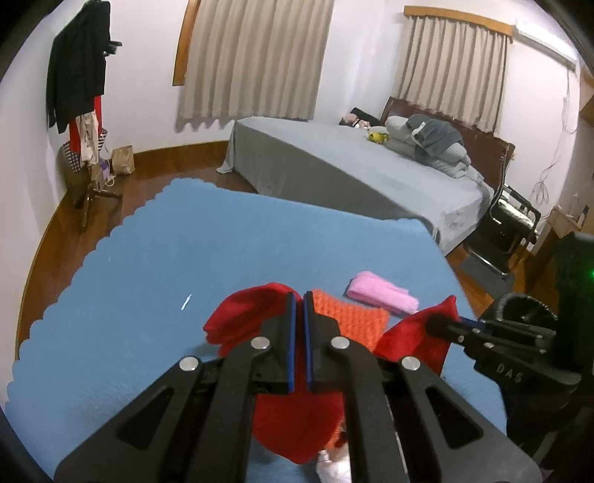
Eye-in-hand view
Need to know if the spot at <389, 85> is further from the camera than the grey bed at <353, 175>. Yes.
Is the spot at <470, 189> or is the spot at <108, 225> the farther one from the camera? The spot at <470, 189>.
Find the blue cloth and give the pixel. <149, 260>
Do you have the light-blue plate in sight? No.
